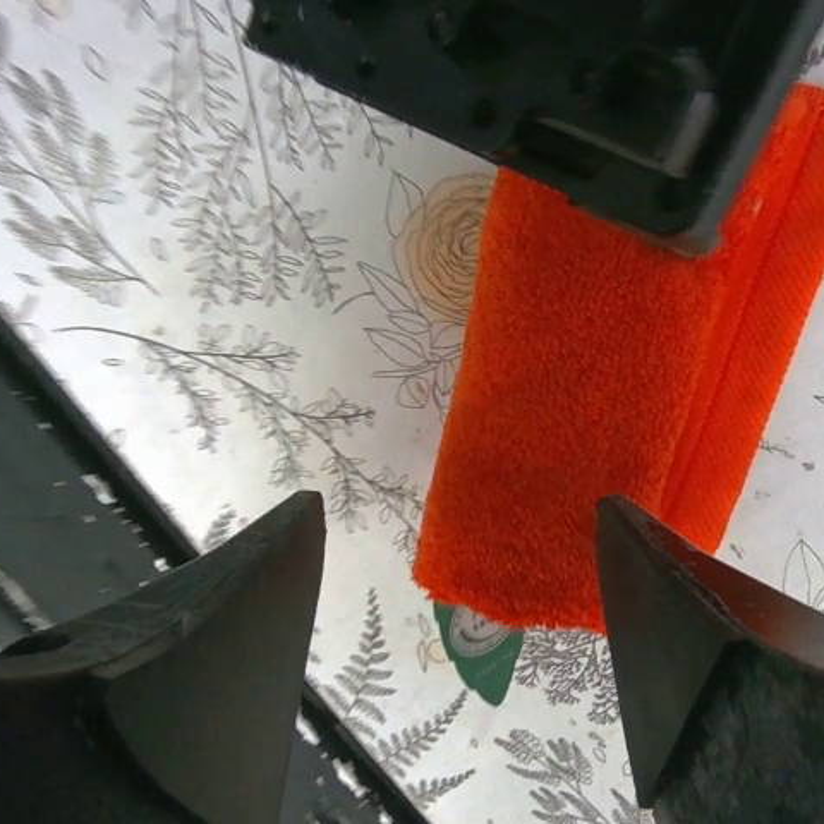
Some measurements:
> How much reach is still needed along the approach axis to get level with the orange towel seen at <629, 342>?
1.5 in
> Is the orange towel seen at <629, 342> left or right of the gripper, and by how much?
right: 1.5 in
